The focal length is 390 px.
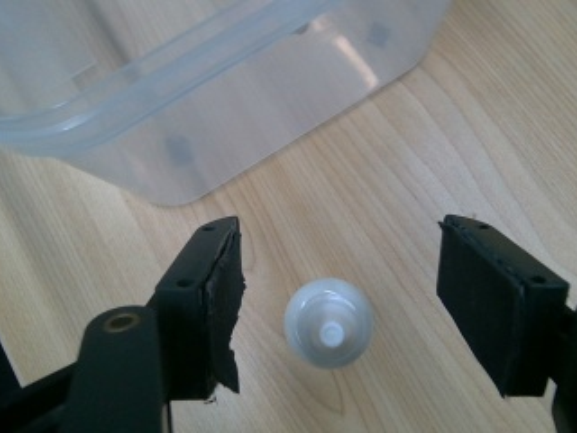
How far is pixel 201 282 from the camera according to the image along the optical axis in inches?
2.87

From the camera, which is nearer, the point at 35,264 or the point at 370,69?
the point at 370,69

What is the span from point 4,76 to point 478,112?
0.248 metres

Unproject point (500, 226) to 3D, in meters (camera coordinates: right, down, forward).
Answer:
(0.101, 0.005, 0.182)

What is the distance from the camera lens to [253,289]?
0.606ft

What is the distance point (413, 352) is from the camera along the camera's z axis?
17.4 cm

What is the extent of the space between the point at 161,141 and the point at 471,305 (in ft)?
0.336

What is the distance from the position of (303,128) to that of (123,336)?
14.2 cm

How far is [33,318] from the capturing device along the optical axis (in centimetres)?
18.9

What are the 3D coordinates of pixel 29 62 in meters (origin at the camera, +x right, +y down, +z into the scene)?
(-0.137, -0.082, 0.214)

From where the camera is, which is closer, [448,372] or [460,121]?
[448,372]

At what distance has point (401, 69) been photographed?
0.190 meters

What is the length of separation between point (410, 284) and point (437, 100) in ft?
0.307

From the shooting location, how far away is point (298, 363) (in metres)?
0.177

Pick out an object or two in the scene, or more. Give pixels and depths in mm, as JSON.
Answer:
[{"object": "bottle", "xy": [329, 322], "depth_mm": 100}]

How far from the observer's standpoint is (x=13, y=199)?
7.91 inches

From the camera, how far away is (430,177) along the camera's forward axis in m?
0.188
